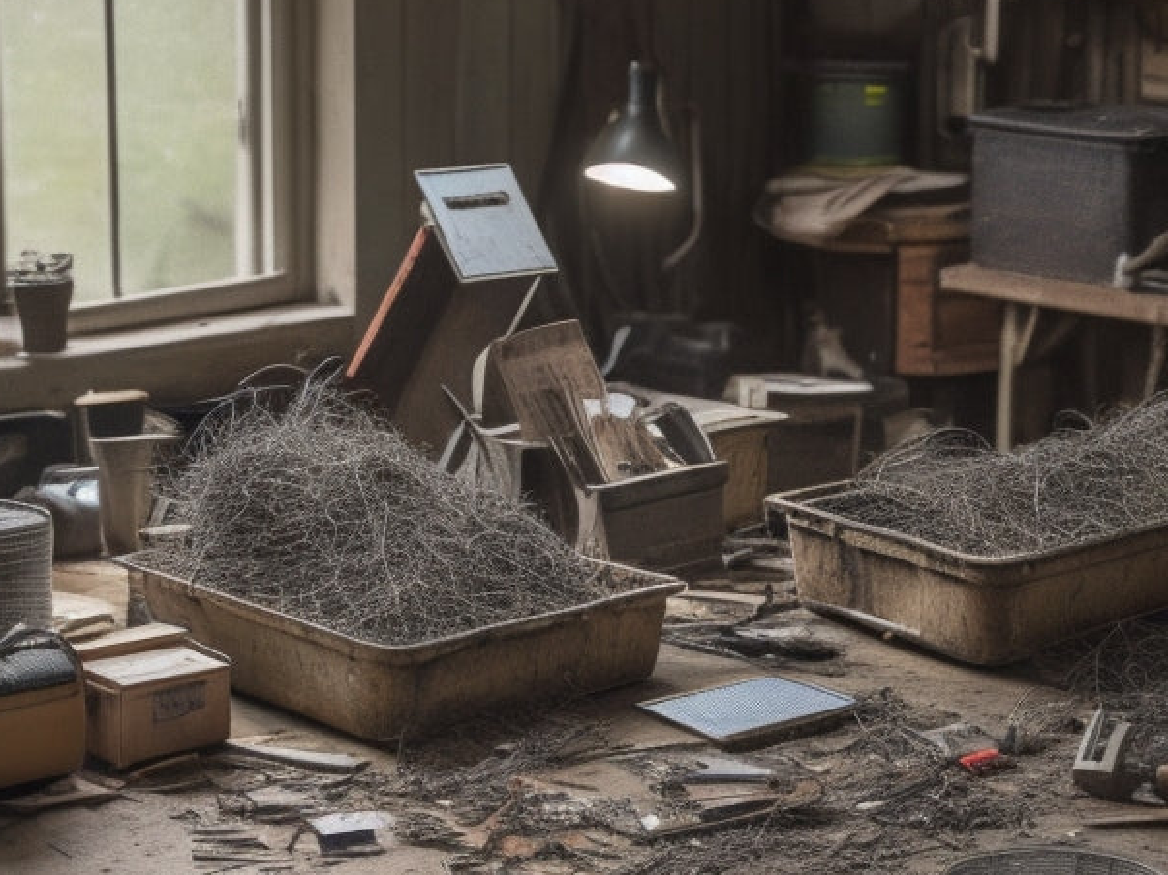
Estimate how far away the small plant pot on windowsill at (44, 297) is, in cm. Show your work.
Edge pixels: (38, 251), (38, 356)
Physical size ≈ 23.2 cm
Size in pixels = 356 - 251 = 105 px
Focal length ≈ 2460 px
Depth = focal length * physical size / size in pixels = 2460 * 23.2 / 105 = 543.5 cm
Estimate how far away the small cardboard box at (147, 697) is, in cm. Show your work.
Edge pixels: (86, 706), (231, 706)
Physical size ≈ 23.5 cm
Size in pixels = 231 - 86 = 145 px
Depth = focal length * physical size / size in pixels = 2460 * 23.5 / 145 = 398.7 cm
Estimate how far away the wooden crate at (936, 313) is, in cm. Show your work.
Edge pixels: (943, 245), (943, 377)
Physical size ≈ 36.4 cm
Size in pixels = 377 - 245 = 132 px
Depth = focal length * physical size / size in pixels = 2460 * 36.4 / 132 = 678.4 cm
